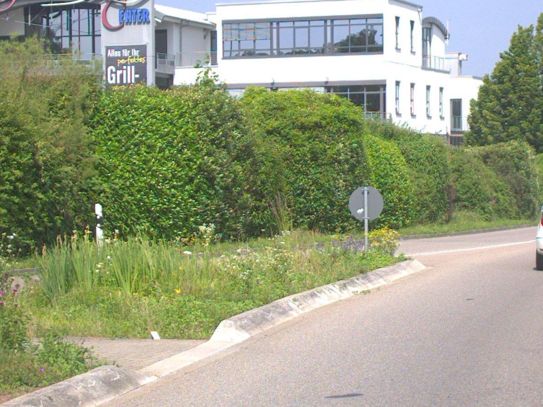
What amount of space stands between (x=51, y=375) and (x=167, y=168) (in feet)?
73.3

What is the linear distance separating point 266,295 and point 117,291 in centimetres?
162

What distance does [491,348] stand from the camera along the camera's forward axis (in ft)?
46.6

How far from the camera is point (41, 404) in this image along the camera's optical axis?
10221 millimetres

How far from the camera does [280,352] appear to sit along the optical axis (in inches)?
540

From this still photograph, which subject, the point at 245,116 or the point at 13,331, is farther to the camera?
the point at 245,116

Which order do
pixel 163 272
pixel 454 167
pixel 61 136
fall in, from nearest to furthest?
1. pixel 163 272
2. pixel 61 136
3. pixel 454 167

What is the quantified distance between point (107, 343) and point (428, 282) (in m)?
8.28

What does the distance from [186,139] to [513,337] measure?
782 inches

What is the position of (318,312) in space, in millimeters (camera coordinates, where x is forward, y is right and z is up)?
(17318, 512, -1183)

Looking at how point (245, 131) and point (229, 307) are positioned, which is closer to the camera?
point (229, 307)

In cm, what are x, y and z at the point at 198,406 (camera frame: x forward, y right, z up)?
(1067, -49, -136)

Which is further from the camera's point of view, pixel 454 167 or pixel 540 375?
pixel 454 167

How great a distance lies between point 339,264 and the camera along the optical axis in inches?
861

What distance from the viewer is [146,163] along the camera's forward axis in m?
32.8

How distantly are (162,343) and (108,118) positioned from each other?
60.9ft

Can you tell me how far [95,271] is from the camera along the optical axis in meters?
17.8

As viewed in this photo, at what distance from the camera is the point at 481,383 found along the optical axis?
11600 millimetres

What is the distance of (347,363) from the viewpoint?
42.6ft

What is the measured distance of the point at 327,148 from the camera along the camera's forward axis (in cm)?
4174

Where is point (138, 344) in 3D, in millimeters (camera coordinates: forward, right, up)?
(14530, -1221, -1285)

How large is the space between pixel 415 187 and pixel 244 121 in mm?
12666

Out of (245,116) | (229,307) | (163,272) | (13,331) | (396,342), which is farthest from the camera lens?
(245,116)
